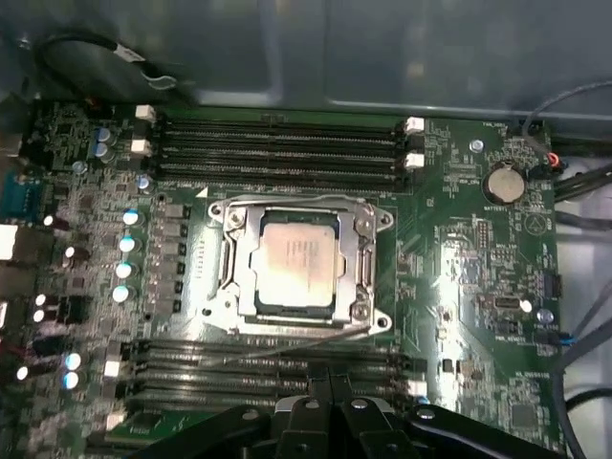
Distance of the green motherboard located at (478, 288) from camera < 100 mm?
no
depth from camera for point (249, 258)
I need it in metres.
around 0.20 m
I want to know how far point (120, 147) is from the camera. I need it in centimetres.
around 22 cm
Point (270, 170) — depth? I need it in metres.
around 0.22 m
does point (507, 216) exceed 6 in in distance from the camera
yes
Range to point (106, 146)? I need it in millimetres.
around 210 mm
